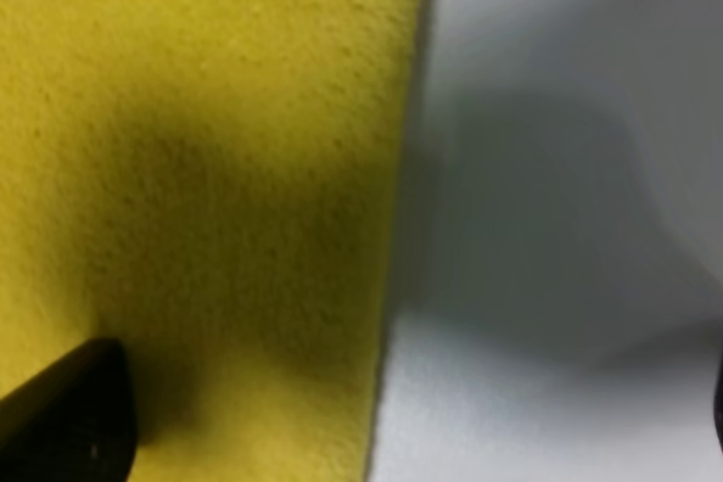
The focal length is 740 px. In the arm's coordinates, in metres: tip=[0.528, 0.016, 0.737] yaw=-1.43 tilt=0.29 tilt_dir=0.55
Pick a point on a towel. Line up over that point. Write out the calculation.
Towel: pixel (292, 140)
Where the gripper would land: (416, 385)
Offset right in the picture ≈ -0.018 m
Offset up in the picture ≈ 0.041 m
Picture right, in the arm's axes = (cos(yaw), sin(yaw)) = (cos(-1.43), sin(-1.43)) = (0.140, -0.990)
Picture up, in the arm's axes = (-sin(yaw), cos(yaw)) = (0.990, 0.140)
Move = offset right × picture right + offset up × picture up = -0.018 × (0.140, -0.990) + 0.041 × (0.990, 0.140) = (0.038, 0.024) m
Goal = tip + move = (0.528, 0.016) + (0.038, 0.024) = (0.566, 0.040) m
Length of the move = √(0.038² + 0.024²) = 0.045 m
Already lined up (within 0.02 m)? 0.045 ≥ 0.02, so no
